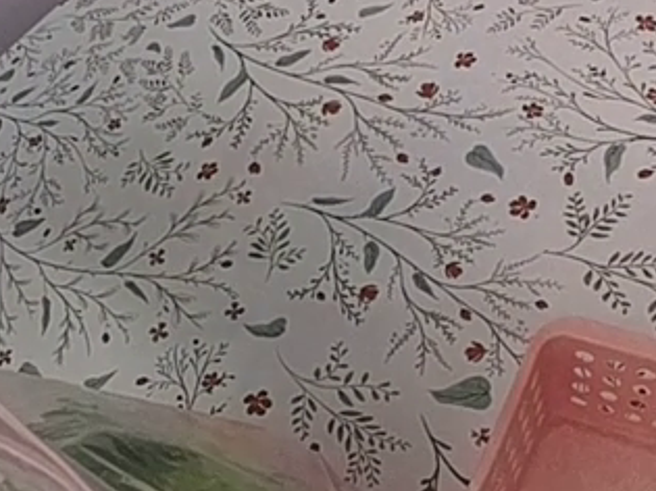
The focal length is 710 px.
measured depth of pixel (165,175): 0.541m
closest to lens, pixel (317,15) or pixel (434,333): Pixel (434,333)
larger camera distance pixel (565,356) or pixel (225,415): Pixel (225,415)
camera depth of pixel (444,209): 0.450m
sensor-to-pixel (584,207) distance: 0.420m
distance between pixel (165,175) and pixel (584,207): 0.311m
